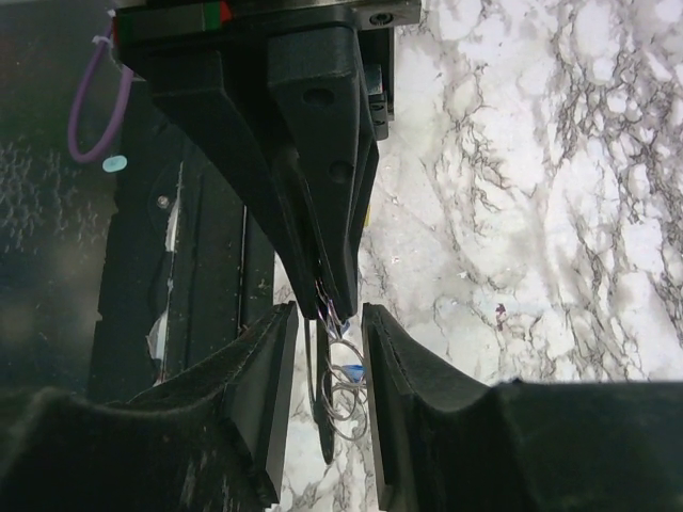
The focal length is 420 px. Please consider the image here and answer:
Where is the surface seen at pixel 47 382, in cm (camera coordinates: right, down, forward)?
(-25.4, 10.5, 35.3)

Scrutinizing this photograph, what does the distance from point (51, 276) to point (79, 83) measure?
203 mm

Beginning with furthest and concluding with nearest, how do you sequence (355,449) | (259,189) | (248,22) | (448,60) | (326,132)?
1. (448,60)
2. (355,449)
3. (259,189)
4. (326,132)
5. (248,22)

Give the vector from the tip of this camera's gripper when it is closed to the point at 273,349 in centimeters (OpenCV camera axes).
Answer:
(-1.1, 0.2, -4.8)

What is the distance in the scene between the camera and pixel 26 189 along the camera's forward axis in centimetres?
39.6

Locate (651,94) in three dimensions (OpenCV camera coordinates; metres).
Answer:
(0.334, -0.179, 0.449)

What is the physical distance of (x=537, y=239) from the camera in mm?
402

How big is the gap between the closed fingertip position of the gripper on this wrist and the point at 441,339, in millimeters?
249

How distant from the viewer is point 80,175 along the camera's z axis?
1.316 feet

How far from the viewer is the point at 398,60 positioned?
1.477 ft

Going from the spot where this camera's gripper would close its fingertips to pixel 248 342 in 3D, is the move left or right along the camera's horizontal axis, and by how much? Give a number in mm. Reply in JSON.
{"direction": "left", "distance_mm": 18}

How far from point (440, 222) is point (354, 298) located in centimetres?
23.9

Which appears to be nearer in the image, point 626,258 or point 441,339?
point 441,339

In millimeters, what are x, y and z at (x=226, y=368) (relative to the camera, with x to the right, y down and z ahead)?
(-25, 23, 88)

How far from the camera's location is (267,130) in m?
0.13

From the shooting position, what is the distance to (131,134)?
41.4 cm

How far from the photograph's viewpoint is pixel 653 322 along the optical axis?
38.5 centimetres

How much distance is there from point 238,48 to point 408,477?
10.1 centimetres

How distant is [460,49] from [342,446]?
1.386ft

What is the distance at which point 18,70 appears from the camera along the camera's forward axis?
429 mm

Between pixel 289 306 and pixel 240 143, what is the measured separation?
53mm

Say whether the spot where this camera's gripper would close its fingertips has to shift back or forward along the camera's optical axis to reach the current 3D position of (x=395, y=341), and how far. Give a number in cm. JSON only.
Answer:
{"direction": "back", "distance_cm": 4.7}

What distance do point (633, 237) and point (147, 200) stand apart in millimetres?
472

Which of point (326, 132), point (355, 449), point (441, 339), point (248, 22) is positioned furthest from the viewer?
point (441, 339)

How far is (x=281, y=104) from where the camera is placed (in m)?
0.11

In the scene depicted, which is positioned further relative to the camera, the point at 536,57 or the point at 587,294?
the point at 536,57

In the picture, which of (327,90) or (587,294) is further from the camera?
(587,294)
